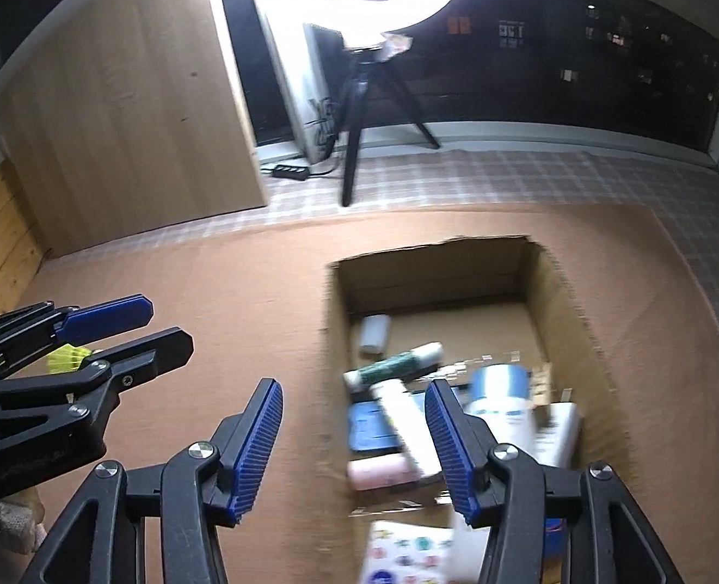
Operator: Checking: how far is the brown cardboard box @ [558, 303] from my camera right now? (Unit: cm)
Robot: About 21.4 cm.
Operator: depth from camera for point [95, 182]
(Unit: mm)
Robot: About 402 mm.
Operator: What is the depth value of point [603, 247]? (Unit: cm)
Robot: About 29.7 cm.
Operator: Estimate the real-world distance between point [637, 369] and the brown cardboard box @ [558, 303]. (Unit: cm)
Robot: About 10.9 cm.
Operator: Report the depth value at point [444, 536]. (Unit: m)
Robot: About 0.144 m.
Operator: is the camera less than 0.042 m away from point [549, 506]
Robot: No.
